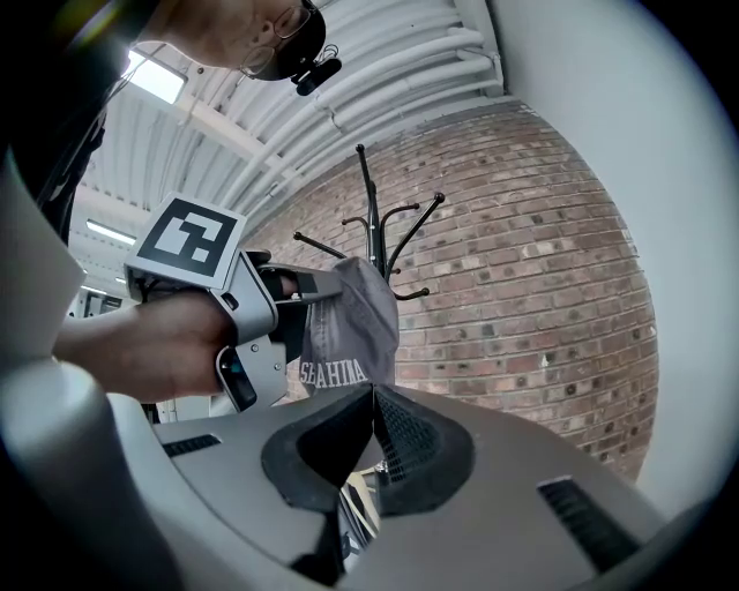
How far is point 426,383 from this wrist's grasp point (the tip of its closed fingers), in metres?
0.550

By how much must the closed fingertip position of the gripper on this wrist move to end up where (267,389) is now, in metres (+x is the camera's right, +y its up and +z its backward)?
(-0.067, -0.013, 0.002)

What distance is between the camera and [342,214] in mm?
954

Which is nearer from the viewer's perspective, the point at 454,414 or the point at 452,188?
the point at 454,414

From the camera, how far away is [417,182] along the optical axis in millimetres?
751

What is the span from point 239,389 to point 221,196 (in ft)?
8.420

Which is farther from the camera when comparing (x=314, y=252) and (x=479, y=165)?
(x=314, y=252)

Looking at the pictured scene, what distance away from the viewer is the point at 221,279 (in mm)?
85

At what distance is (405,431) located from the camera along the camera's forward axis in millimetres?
71

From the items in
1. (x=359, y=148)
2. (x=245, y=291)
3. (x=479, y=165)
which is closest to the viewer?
(x=245, y=291)

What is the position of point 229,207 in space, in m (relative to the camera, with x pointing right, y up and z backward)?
(-1.433, 0.896, -1.349)

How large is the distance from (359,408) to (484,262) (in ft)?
2.071

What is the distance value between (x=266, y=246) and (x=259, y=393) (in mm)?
1614

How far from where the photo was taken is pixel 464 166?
2.121 ft

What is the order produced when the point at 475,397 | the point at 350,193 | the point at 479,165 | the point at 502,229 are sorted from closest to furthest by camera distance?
1. the point at 475,397
2. the point at 502,229
3. the point at 479,165
4. the point at 350,193

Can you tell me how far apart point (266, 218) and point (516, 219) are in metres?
2.018

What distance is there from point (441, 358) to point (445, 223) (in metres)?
0.517

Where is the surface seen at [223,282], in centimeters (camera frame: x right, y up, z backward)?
(-8.9, 0.8, -8.6)

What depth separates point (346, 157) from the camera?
1.117 m

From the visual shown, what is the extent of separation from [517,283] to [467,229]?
271 mm

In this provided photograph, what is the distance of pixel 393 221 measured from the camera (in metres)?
0.766

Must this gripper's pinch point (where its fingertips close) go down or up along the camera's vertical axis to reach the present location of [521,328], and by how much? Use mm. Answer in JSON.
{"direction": "down", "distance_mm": 48}

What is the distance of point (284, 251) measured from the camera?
117.9cm

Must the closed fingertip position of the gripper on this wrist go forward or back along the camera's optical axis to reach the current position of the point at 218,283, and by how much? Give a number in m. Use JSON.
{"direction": "back", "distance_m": 0.023}

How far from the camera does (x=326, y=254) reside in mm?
934

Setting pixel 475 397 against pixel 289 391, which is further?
pixel 289 391

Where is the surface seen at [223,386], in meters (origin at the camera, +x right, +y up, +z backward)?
(-0.102, -0.062, -0.090)
